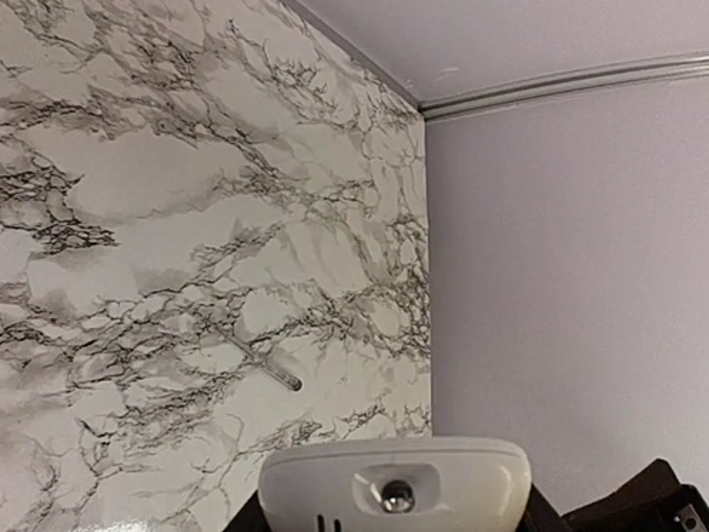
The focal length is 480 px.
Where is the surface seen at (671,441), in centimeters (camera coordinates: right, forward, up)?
(47.5, 58.7, -27.1)

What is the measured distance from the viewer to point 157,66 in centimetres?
37.0

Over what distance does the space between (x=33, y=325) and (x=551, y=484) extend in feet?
2.42

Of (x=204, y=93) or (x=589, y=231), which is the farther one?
(x=589, y=231)

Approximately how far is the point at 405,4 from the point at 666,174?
1.573ft

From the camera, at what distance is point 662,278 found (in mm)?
630

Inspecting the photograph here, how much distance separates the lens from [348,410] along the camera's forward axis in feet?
1.88

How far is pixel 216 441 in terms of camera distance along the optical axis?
398 millimetres

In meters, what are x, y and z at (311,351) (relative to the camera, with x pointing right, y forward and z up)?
(-0.048, 0.526, -0.094)

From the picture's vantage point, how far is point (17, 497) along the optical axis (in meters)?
0.24

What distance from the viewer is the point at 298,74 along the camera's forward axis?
0.54 m

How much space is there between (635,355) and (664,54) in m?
0.49

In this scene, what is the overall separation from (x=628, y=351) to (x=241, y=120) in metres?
0.63

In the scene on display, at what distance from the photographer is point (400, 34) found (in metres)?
0.65

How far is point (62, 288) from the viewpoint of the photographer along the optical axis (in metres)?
0.29

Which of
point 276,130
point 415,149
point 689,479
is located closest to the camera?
point 276,130

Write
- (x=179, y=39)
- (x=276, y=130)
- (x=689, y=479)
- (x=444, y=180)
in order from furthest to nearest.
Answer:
(x=444, y=180) → (x=689, y=479) → (x=276, y=130) → (x=179, y=39)

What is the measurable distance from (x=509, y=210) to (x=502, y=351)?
0.777 ft

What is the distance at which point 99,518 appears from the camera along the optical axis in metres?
0.29

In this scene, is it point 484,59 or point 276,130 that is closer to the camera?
point 276,130

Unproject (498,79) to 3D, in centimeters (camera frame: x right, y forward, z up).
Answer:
(24.5, 76.1, 32.2)

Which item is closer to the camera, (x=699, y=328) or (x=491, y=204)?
(x=699, y=328)

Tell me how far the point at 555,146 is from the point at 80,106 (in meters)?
0.71
